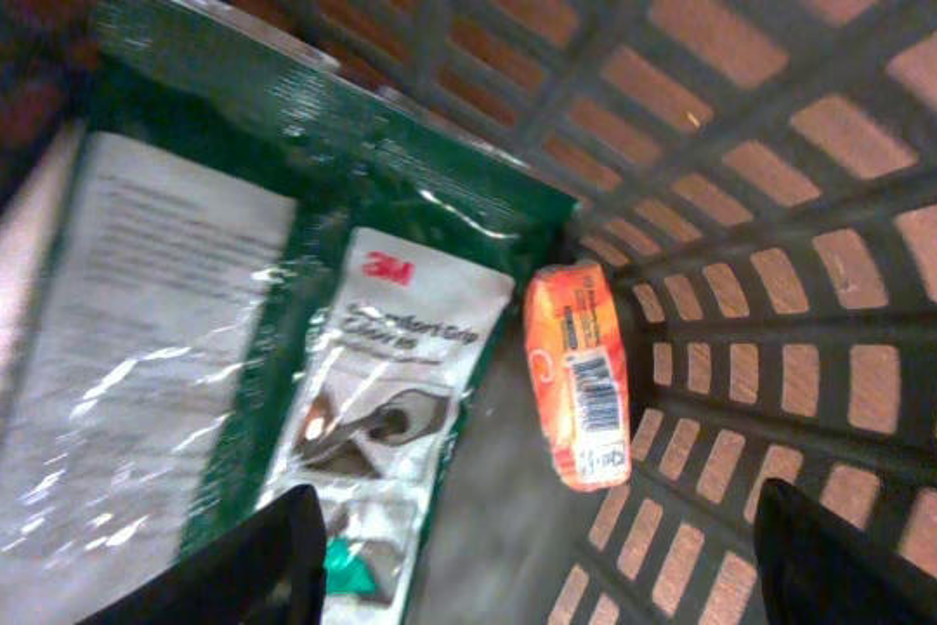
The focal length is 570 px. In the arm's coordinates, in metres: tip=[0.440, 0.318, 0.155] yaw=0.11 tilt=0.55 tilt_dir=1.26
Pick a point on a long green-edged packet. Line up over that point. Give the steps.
Long green-edged packet: pixel (301, 249)
Going straight down, the gripper lands at: (460, 414)
Offset right in the picture: about -0.053 m
Offset up in the picture: about 0.055 m
Picture right, in the arm's axes = (cos(yaw), sin(yaw)) = (cos(0.11), sin(0.11)) = (0.994, 0.110)
Picture up, in the arm's axes = (-sin(yaw), cos(yaw)) = (-0.110, 0.994)
Move = offset right * picture right + offset up * picture up = -0.053 * (0.994, 0.110) + 0.055 * (-0.110, 0.994) = (-0.059, 0.049) m
Target = tip + move = (0.440, 0.318) + (-0.059, 0.049) = (0.381, 0.367) m
Distance to move = sqrt((-0.059)^2 + 0.049^2) = 0.077 m
Lined up before the move (within 0.02 m)? 0.077 >= 0.02, so no
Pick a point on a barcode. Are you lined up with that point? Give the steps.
Barcode: pixel (597, 391)
Going straight down, the gripper lands at: (460, 414)
Offset right in the picture: about 0.041 m
Offset up in the picture: about 0.012 m
Picture right, in the arm's axes = (cos(yaw), sin(yaw)) = (cos(0.11), sin(0.11)) = (0.994, 0.110)
Picture up, in the arm's axes = (-sin(yaw), cos(yaw)) = (-0.110, 0.994)
Move = offset right * picture right + offset up * picture up = 0.041 * (0.994, 0.110) + 0.012 * (-0.110, 0.994) = (0.039, 0.016) m
Target = tip + move = (0.440, 0.318) + (0.039, 0.016) = (0.479, 0.334) m
Distance to move = sqrt(0.039^2 + 0.016^2) = 0.042 m
Lined up (within 0.02 m)? 0.042 >= 0.02, so no
